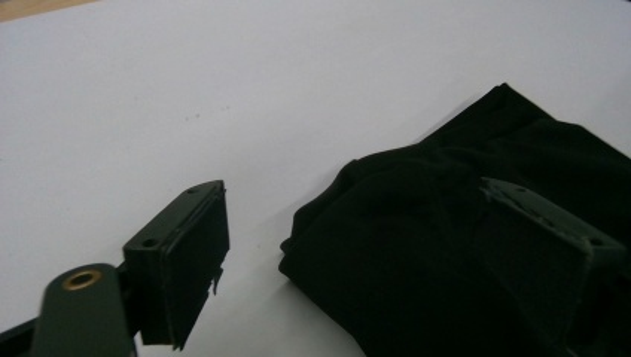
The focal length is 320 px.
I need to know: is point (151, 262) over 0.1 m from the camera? No.
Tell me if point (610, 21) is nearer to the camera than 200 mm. No.
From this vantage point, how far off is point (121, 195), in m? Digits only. 0.150
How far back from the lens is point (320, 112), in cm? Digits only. 19.6
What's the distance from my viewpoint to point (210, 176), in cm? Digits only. 16.1
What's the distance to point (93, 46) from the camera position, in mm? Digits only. 224
